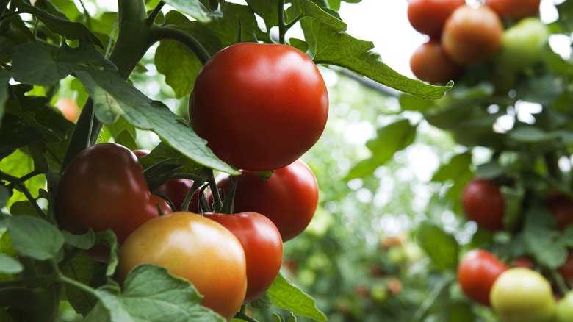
Does a 20 centimeters opening suffice to grasp the cluster of tomatoes near 243,136 across its width? (yes/no)
=> Yes.
Would you mind estimating how wide the tomato near 259,104 is (centimetres)?
=> 7.3 centimeters.
What width must the gripper clear to close on the unripe green tomato near 522,44 (centimetres)?
=> 7.1 centimeters.
